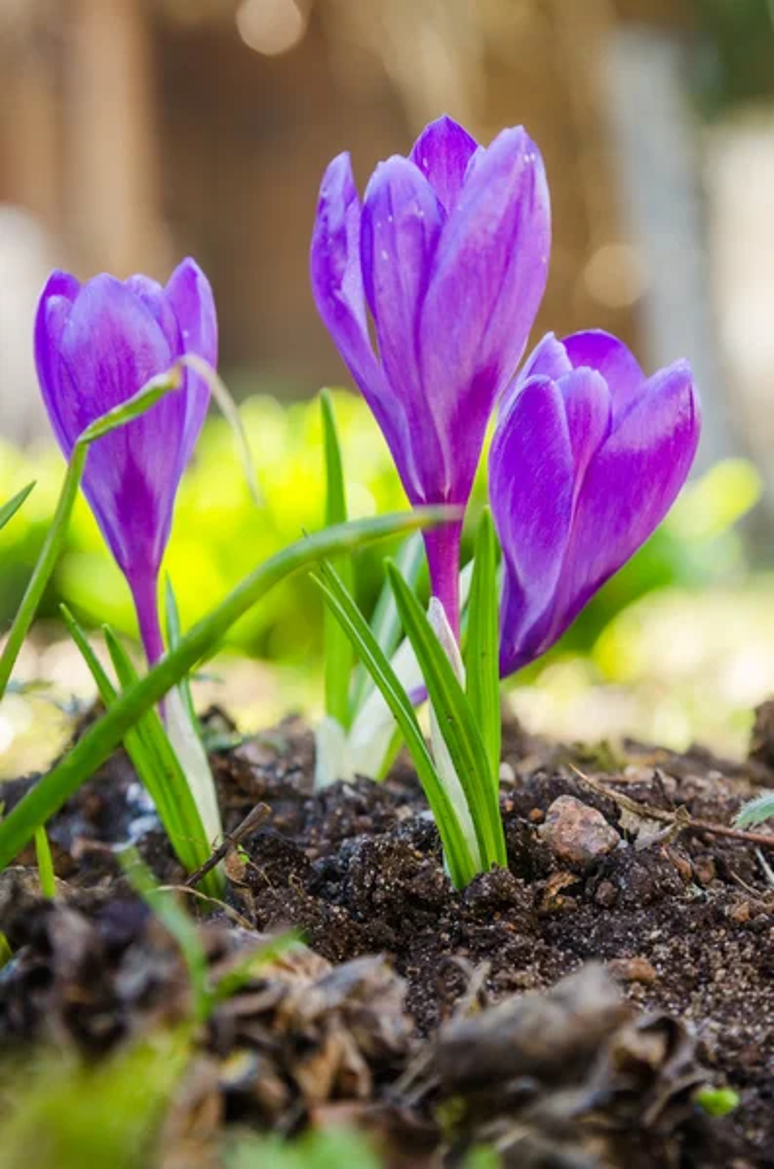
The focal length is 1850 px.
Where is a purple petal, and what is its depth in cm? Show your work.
Pixel: (486, 293)
Opposite edges: (455, 499), (517, 129)
Span in the image = √((517 - 455)² + (499 - 129)²) = 375 px
Actual span ≈ 4.3 cm
Depth = focal length · actual span / span in the image = 1850 · 4.3 / 375 = 21.2 cm
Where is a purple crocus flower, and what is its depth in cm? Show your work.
Pixel: (433, 301)
Opposite edges: (445, 117), (453, 628)
Span in the image = √((453 - 445)² + (628 - 117)²) = 511 px
Actual span ≈ 5.9 cm
Depth = focal length · actual span / span in the image = 1850 · 5.9 / 511 = 21.4 cm
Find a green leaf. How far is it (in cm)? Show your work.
Pixel: (344, 569)
Opposite edges: (324, 390), (340, 725)
Span in the image = √((340 - 324)² + (725 - 390)²) = 335 px
Actual span ≈ 5.0 cm
Depth = focal length · actual span / span in the image = 1850 · 5.0 / 335 = 27.6 cm
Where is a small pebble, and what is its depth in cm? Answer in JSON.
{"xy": [578, 832], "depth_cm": 23.4}
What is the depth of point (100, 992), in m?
0.17
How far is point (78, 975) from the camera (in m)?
0.17
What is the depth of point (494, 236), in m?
0.21
